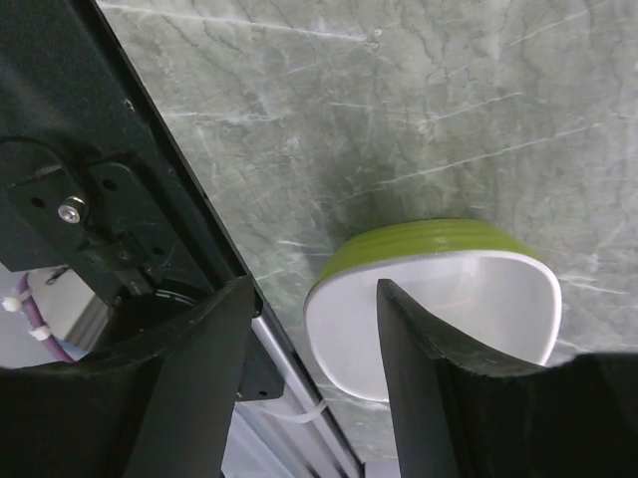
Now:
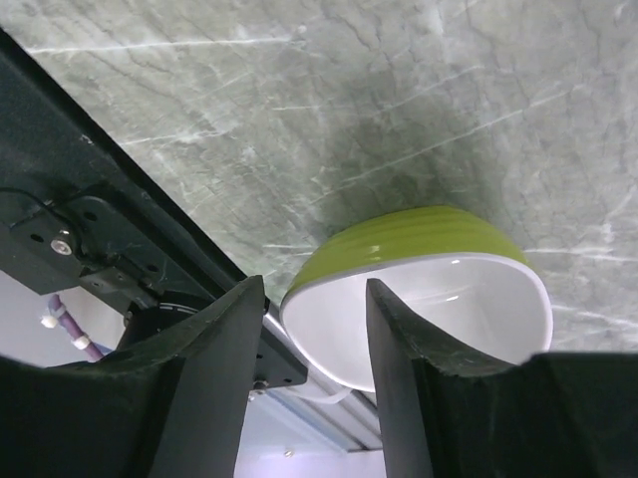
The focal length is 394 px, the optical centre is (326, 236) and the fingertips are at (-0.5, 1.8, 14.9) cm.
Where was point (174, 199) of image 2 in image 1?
[201, 181]
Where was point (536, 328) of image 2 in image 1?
[540, 338]
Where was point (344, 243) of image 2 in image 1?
[367, 241]
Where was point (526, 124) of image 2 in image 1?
[548, 152]
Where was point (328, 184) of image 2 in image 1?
[360, 185]
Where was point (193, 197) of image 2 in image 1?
[222, 181]
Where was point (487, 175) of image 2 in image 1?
[505, 195]
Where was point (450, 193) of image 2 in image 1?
[468, 208]
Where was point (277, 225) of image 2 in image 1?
[298, 221]
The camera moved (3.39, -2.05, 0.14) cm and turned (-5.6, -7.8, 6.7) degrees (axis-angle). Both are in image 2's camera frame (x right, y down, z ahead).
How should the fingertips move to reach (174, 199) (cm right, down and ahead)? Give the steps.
Same point in image 1: (201, 181)
Lens distortion: small
With the camera's turn undone = (201, 181) rotated by (5.6, 7.8, -6.7) degrees = (249, 155)
Shift in x = 249 − 174 = 75 px
Pixels from centre = 249 − 326 = -77 px
Depth = (focal length × move right − pixels from centre × move ahead) ÷ shift = (394 × 3.39 − (-77) × 0.14) ÷ 75 = (1335.66 − (-10.78)) ÷ 75 = 1346.44 ÷ 75 = 18.0 cm
Right of the camera = (x − centre x) × depth ÷ focal length = (174 − 326) × 18.0 ÷ 394 = -6.9 cm
Down from the camera = (y − centre y) × depth ÷ focal length = (199 − 236) × 18.0 ÷ 394 = -1.7 cm
From the fingertips = (right, down, depth) − fingertips = (-6.9, -1.7, 18.0) − (-0.5, 1.8, 14.9) = (-6.4, -3.5, 3.1) cm
Would closing now pinch that exact spot? no
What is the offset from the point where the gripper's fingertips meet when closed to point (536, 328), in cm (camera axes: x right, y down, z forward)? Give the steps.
Same point in image 1: (540, 338)
Lens distortion: small
With the camera's turn undone = (540, 338) rotated by (5.6, 7.8, -6.7) degrees = (620, 275)
Shift in x = 620 − 536 = 84 px
Pixels from centre = 620 − 326 = 294 px
Depth = (focal length × move right − pixels from centre × move ahead) ÷ shift = (394 × 3.39 − 294 × 0.14) ÷ 84 = (1335.66 − 41.16) ÷ 84 = 1294.5 ÷ 84 = 15.4 cm
Right of the camera = (x − centre x) × depth ÷ focal length = (536 − 326) × 15.4 ÷ 394 = 8.2 cm
Down from the camera = (y − centre y) × depth ÷ focal length = (328 − 236) × 15.4 ÷ 394 = 3.6 cm
From the fingertips = (right, down, depth) − fingertips = (8.2, 3.6, 15.4) − (-0.5, 1.8, 14.9) = (8.7, 1.8, 0.5) cm
Would closing now pinch that exact spot? no
